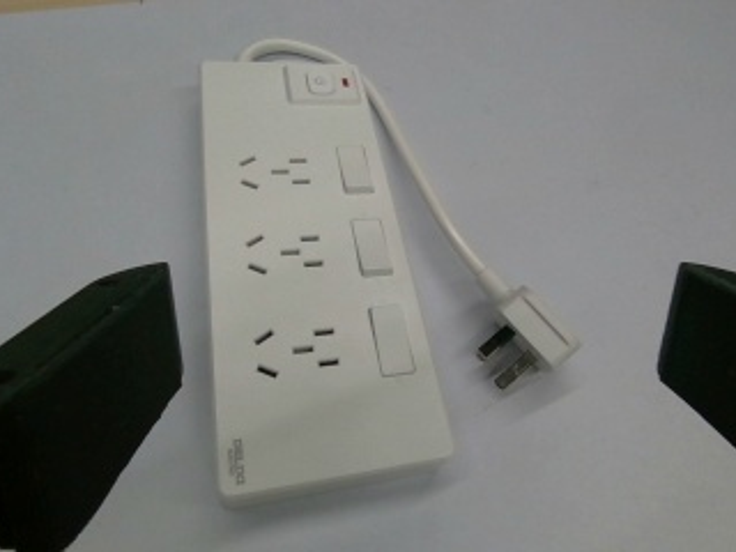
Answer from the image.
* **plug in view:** YES
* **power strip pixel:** (318,311)
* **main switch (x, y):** (323,86)
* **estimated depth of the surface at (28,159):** 24 cm
